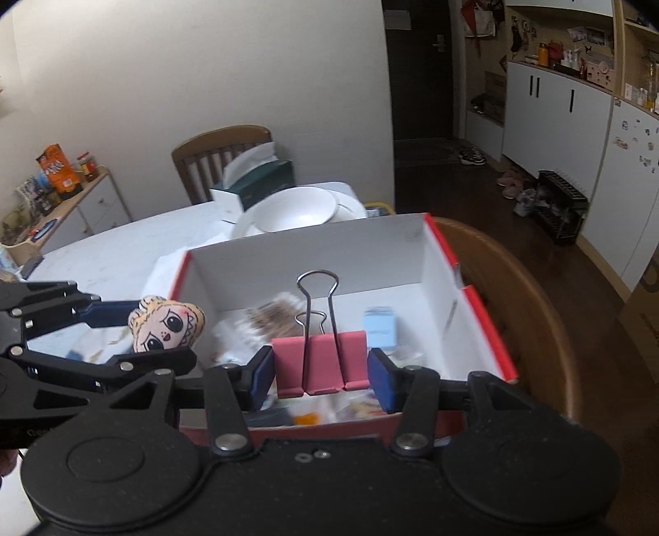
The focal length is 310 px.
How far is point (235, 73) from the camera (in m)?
0.961
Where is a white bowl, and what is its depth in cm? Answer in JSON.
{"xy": [303, 205], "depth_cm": 43.4}
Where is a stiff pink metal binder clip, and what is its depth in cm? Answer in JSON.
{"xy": [323, 363], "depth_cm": 14.1}
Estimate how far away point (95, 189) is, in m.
1.019
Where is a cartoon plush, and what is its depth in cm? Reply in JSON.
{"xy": [163, 324], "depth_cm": 16.5}
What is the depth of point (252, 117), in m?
1.102
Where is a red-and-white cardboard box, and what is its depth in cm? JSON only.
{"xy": [399, 263], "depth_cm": 36.8}
